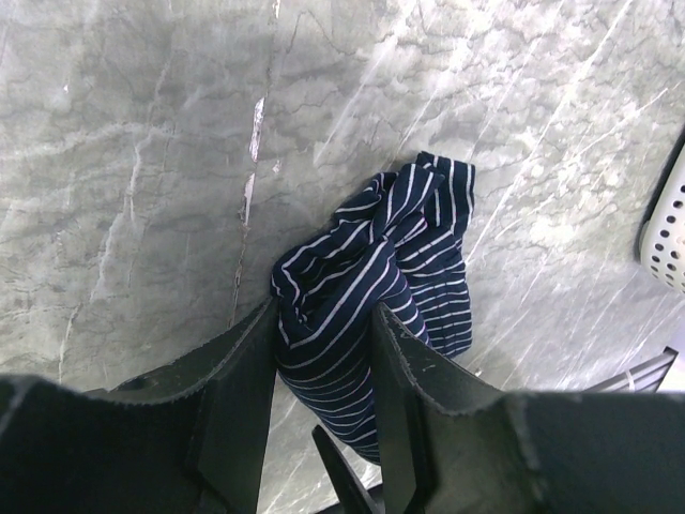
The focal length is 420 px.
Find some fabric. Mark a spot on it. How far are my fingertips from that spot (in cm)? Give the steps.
Where the fingertips would meet: pixel (324, 309), depth ≈ 14.9 cm
Fabric: pixel (391, 248), depth ≈ 15.1 cm
Ahead = object depth − fingertip depth = 15.1 − 14.9 = 0.2 cm
Right of the fingertips ≈ 2.4 cm
Down from the fingertips ≈ -2.2 cm
Straight-line distance = √(ahead² + right² + down²) = √(0.2² + 2.4² + (-2.2)²) = 3.3 cm
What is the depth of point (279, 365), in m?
0.141
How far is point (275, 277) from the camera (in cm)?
14.9
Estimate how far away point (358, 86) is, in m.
0.137
